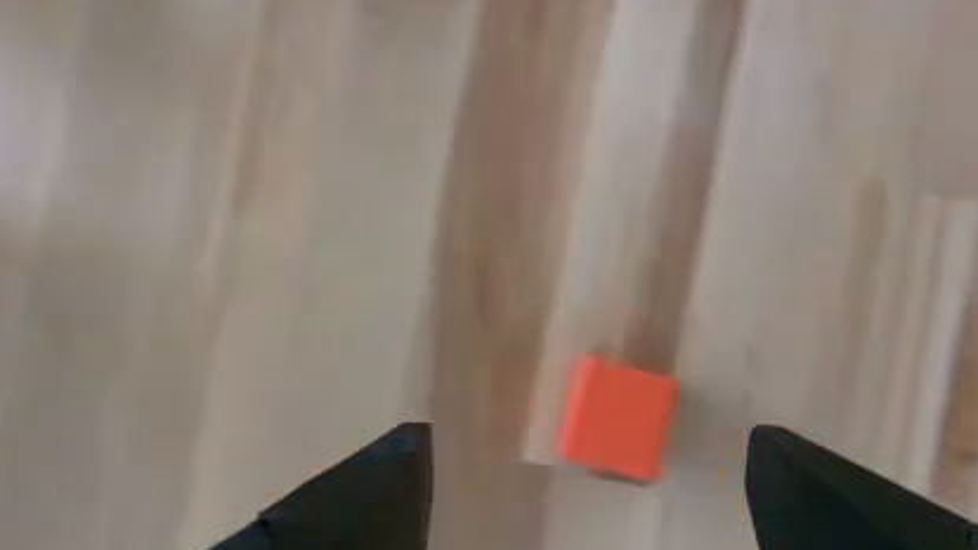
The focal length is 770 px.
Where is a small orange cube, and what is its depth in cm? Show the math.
Position in the image: (620, 404)
Edge pixels: (605, 471), (632, 366)
Size in pixels = √((632 − 605)² + (471 − 366)²) = 108 px
Actual size ≈ 3.2 cm
Distance from the camera = focal length × actual size / size in pixels = 770 × 3.2 / 108 = 22.8 cm
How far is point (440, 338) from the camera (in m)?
0.256
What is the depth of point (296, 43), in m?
0.261
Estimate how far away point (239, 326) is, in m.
0.258
